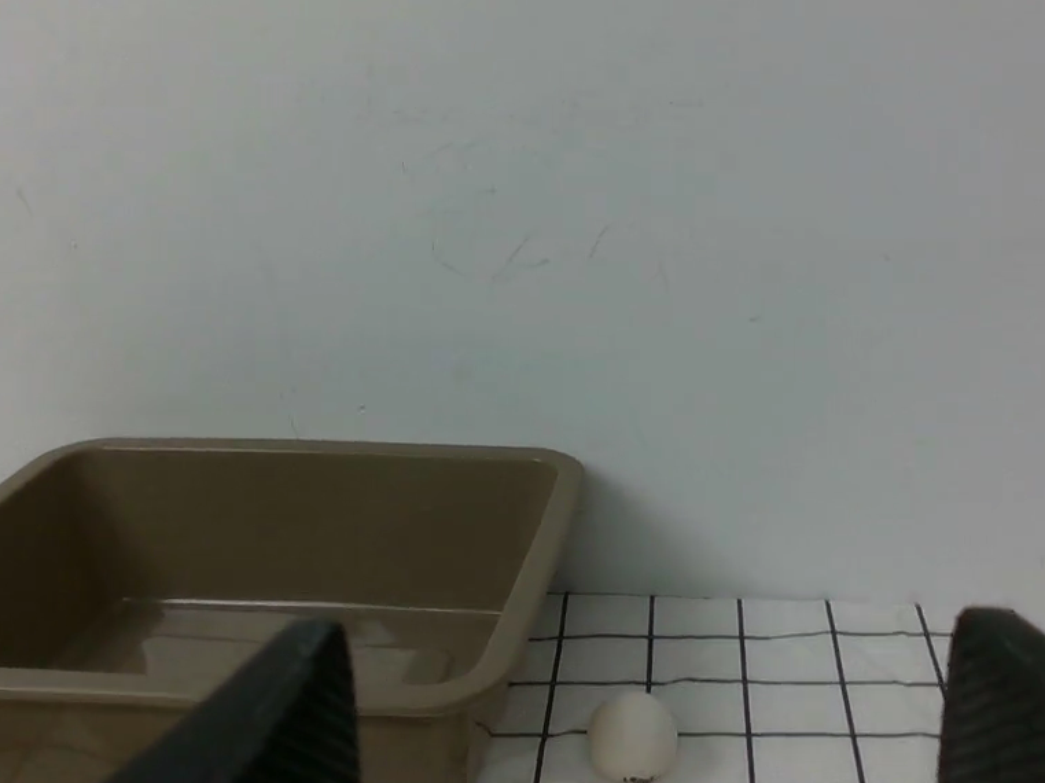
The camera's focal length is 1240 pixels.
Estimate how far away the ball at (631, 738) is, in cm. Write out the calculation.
Physical size ~ 3.9 cm
Endpoints: (588, 738), (677, 738)
Apparent size = 677 - 588 = 89 px
Distance = focal length * physical size / apparent size = 1240 * 3.9 / 89 = 54.3 cm
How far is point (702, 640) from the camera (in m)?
0.649
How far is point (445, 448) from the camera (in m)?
0.666
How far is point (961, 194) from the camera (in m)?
0.586
